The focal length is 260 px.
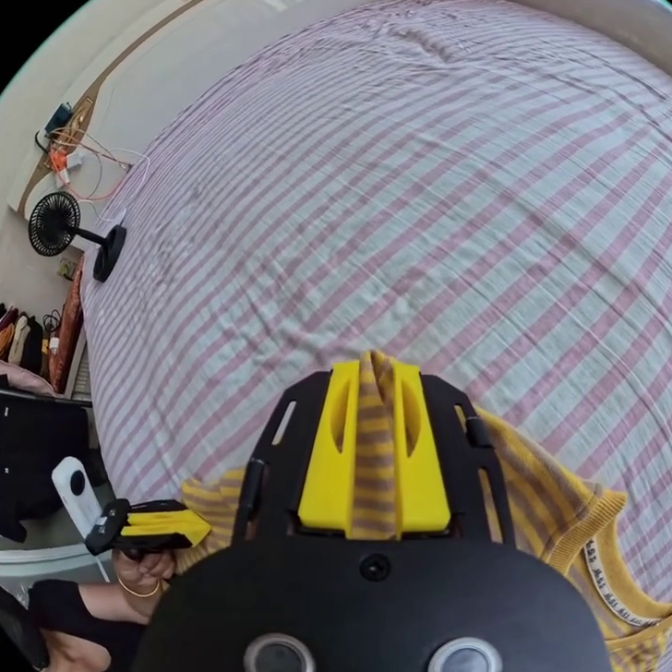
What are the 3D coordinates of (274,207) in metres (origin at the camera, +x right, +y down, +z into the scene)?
(-0.092, -0.185, 0.351)

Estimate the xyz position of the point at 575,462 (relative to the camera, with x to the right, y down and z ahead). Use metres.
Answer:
(0.185, 0.095, 0.128)

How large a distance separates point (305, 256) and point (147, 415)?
1.293ft

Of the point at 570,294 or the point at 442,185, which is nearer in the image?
the point at 570,294

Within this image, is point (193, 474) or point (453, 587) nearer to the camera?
point (453, 587)

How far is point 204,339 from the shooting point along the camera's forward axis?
13.59 inches

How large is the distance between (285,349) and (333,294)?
0.256 feet

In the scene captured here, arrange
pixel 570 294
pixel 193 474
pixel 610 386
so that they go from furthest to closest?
pixel 193 474
pixel 570 294
pixel 610 386

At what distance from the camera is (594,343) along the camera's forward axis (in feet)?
0.490

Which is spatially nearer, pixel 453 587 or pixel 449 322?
pixel 453 587

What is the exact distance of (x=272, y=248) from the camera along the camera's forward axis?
1.078ft

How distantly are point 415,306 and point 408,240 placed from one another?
0.241 feet

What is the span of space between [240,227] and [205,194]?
199 millimetres

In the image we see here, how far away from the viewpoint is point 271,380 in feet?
0.913

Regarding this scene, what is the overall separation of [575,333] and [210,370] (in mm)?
410

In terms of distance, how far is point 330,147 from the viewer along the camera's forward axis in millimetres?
343

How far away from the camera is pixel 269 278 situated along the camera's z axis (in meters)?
0.317

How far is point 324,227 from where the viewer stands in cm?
30.1

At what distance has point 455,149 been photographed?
0.842ft

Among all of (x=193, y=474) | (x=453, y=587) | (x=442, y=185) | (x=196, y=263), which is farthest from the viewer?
(x=196, y=263)

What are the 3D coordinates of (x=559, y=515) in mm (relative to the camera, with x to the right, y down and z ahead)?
(158, 127, 109)

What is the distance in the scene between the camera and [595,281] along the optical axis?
15.9cm

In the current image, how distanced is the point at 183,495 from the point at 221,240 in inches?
14.62
